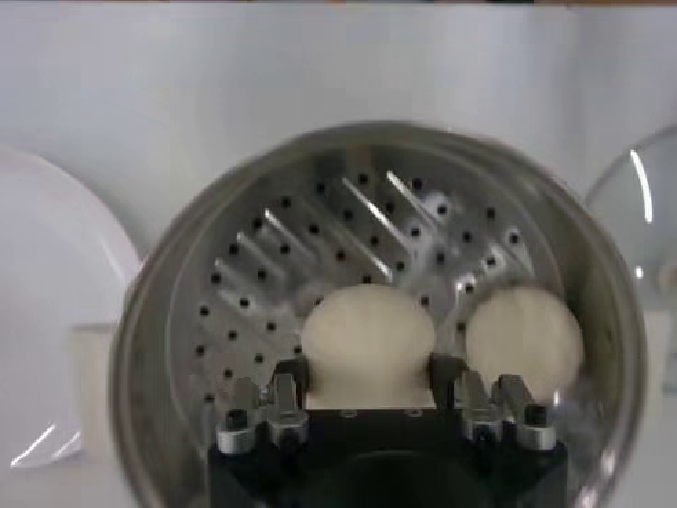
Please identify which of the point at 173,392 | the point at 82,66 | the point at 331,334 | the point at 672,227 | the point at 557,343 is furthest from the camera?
the point at 672,227

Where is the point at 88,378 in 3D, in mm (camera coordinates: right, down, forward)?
(-144, 72, 262)

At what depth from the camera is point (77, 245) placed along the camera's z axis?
433 mm

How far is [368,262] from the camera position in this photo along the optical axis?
1.006 ft

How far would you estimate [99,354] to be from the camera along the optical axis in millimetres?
257

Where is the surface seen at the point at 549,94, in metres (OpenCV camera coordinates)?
(0.207, -0.156, 0.441)

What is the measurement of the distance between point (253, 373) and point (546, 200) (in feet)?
0.733

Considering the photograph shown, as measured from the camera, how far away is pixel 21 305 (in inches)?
17.53

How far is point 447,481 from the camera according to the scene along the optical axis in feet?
0.418

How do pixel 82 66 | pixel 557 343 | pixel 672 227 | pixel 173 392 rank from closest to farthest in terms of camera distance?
pixel 557 343 < pixel 173 392 < pixel 82 66 < pixel 672 227

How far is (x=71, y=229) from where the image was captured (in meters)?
0.429

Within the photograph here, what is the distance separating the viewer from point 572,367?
281 mm

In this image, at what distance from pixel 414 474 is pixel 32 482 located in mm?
525

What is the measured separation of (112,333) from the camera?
25.3cm

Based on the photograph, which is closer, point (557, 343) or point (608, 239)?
point (608, 239)

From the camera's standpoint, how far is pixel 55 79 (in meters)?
0.416

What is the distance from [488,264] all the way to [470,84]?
21.2 cm

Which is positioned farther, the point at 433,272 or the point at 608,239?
the point at 433,272

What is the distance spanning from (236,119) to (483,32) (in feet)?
0.814

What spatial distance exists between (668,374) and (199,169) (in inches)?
21.19

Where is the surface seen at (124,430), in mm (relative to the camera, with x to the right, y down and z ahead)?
(-116, 95, 246)

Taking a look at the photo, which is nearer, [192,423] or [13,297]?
[192,423]

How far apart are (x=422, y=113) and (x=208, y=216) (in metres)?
0.249
